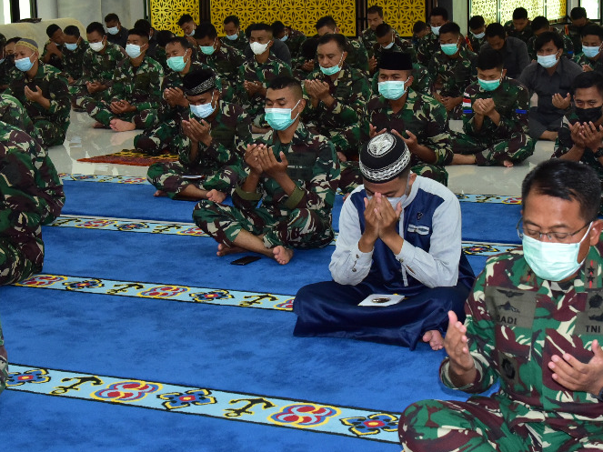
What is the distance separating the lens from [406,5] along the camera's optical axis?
42.5 feet

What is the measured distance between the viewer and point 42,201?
17.4ft

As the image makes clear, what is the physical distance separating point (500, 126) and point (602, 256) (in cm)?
534

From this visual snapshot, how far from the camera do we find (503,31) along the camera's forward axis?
10.4 meters

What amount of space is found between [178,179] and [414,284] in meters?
2.94

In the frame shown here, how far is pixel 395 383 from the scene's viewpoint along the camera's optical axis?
12.8 feet

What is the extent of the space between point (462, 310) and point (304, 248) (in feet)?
5.78

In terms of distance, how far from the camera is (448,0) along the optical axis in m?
12.8

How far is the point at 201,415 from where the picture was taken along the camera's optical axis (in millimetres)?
3678

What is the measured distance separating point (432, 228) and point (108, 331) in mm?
1360

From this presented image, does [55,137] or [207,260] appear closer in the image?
[207,260]

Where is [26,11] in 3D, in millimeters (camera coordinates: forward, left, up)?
(15230, 3606, 2817)

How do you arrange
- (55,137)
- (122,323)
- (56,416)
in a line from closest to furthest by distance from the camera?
(56,416) → (122,323) → (55,137)

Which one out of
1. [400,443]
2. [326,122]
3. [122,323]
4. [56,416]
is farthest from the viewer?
[326,122]

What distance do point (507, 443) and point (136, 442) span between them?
119 cm

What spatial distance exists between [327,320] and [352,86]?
3.99 meters

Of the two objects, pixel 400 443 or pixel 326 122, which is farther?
pixel 326 122

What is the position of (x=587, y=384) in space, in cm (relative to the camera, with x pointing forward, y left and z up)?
(253, -61, -34)

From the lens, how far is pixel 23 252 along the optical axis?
17.4ft

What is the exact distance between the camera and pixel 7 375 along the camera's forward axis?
3954 mm

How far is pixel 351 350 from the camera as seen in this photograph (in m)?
4.25

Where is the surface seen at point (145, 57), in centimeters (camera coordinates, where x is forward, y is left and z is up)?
(996, 133, 144)

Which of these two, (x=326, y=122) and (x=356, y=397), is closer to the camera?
(x=356, y=397)
